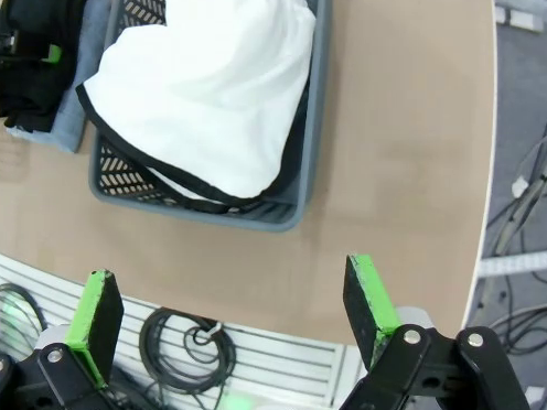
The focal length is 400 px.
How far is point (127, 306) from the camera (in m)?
0.69
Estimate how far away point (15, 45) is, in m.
0.40
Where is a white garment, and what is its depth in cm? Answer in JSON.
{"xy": [200, 92], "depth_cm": 33.2}
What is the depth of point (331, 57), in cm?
44.9
